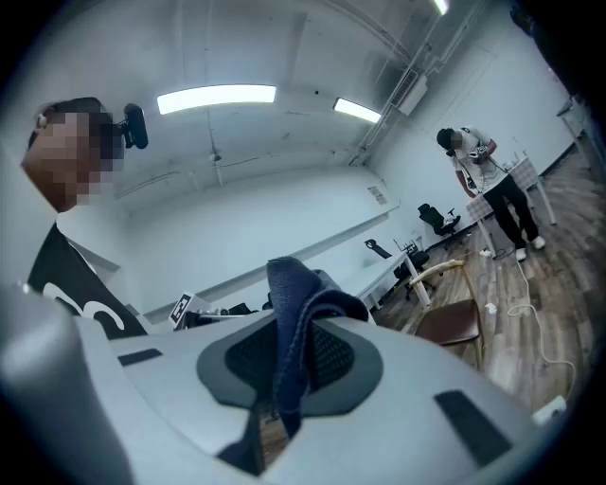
front-most of the spot at x=303, y=332, the spot at x=317, y=185:
the spot at x=303, y=332
the spot at x=230, y=245 depth:
1.80 metres
the spot at x=409, y=132 z distance from camera:
2.39 metres
depth at the spot at x=245, y=321:
0.08 metres
the spot at x=270, y=172 camera depth:
2.52 metres
